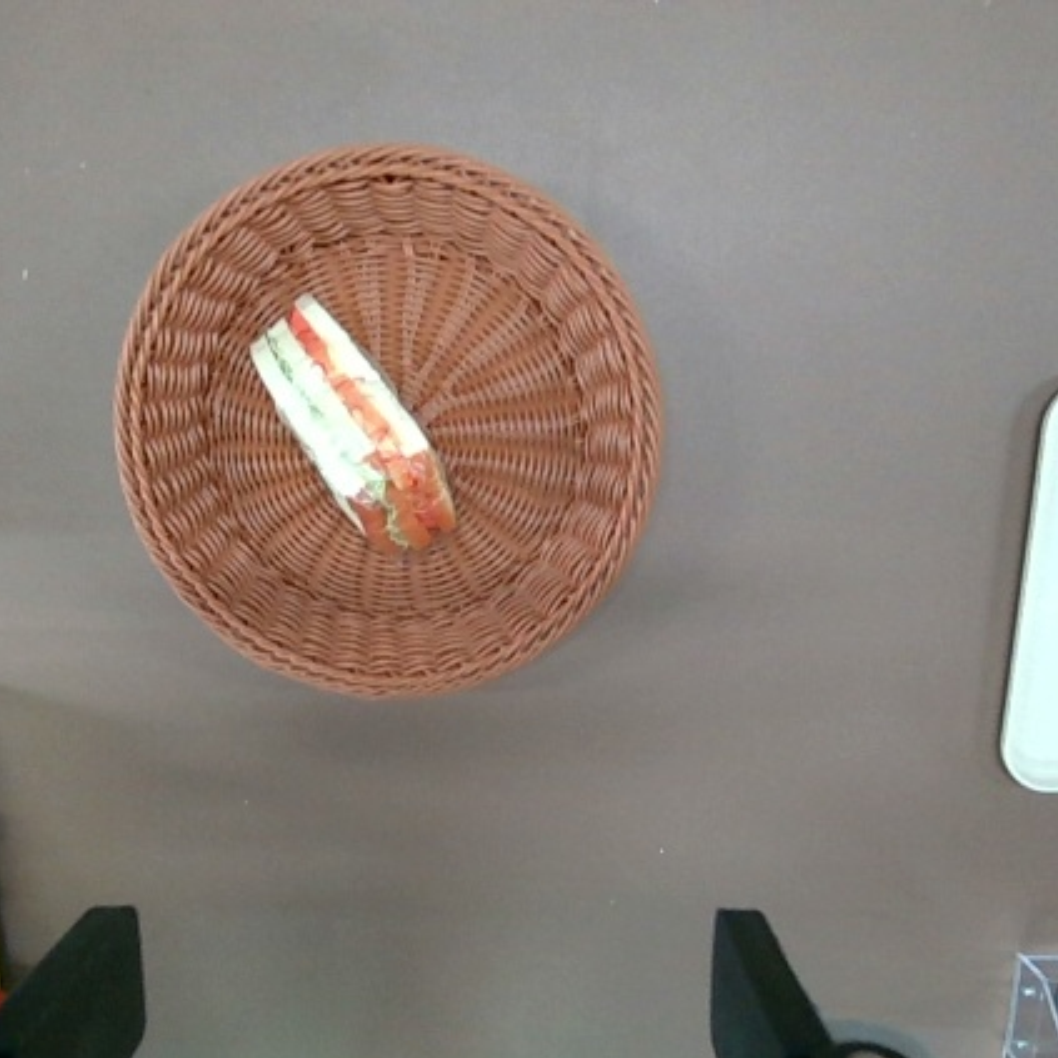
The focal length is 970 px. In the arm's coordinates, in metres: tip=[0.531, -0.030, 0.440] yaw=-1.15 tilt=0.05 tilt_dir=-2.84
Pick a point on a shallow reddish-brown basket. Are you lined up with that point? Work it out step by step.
Shallow reddish-brown basket: at (551, 554)
Spot straight below the gripper: (486, 546)
Offset right in the picture ≈ 0.038 m
Offset up in the picture ≈ -0.004 m
Picture right, in the arm's axes = (cos(yaw), sin(yaw)) = (cos(-1.15), sin(-1.15)) = (0.408, -0.913)
Picture up, in the arm's axes = (-sin(yaw), cos(yaw)) = (0.913, 0.408)
Move = offset right · picture right + offset up · picture up = 0.038 · (0.408, -0.913) + (-0.004) · (0.913, 0.408) = (0.012, -0.036) m
Target = tip + move = (0.531, -0.030) + (0.012, -0.036) = (0.543, -0.066) m
Length of the move = √(0.012² + (-0.036)²) = 0.038 m
Lined up (within 0.02 m)? 0.038 ≥ 0.02, so no
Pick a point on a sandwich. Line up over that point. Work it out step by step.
Sandwich: at (351, 423)
Spot straight below the gripper: (486, 546)
Offset right in the picture ≈ -0.062 m
Offset up in the picture ≈ 0.074 m
Picture right, in the arm's axes = (cos(yaw), sin(yaw)) = (cos(-1.15), sin(-1.15)) = (0.408, -0.913)
Picture up, in the arm's axes = (-sin(yaw), cos(yaw)) = (0.913, 0.408)
Move = offset right · picture right + offset up · picture up = -0.062 · (0.408, -0.913) + 0.074 · (0.913, 0.408) = (0.042, 0.087) m
Target = tip + move = (0.531, -0.030) + (0.042, 0.087) = (0.573, 0.057) m
Length of the move = √(0.042² + 0.087²) = 0.097 m
Lined up already (within 0.02 m)? 0.097 ≥ 0.02, so no
